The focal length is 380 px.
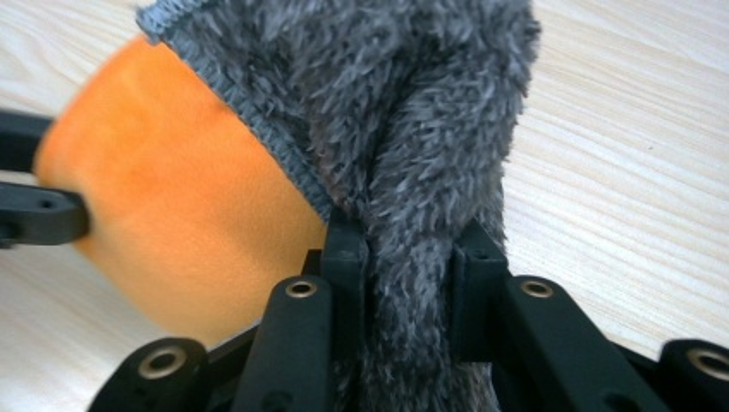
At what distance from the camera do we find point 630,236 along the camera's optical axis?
20.2cm

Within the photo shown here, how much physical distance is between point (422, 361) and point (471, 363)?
0.012 meters

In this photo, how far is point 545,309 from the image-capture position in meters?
0.064

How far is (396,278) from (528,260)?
0.139m

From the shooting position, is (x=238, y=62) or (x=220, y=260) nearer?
(x=238, y=62)

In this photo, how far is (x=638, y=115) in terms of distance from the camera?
240 mm

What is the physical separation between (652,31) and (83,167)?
0.363 metres

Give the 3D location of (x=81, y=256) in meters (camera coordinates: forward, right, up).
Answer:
(0.185, -0.141, -0.025)

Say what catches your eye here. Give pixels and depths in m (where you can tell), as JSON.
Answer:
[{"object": "orange plush", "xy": [174, 191]}, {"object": "grey cloth", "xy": [413, 103], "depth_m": 0.081}]

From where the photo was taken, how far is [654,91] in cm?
24.9

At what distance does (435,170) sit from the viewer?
3.10 inches

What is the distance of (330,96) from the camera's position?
0.079 meters

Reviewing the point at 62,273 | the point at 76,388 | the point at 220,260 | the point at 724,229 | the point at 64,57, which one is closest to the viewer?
the point at 220,260

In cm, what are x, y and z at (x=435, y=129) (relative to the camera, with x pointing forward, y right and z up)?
(7.9, 1.5, 1.6)

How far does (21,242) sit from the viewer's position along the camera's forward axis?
0.109m

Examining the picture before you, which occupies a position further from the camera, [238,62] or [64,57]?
[64,57]

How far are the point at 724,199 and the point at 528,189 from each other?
4.51 inches

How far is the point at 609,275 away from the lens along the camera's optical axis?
0.191 metres
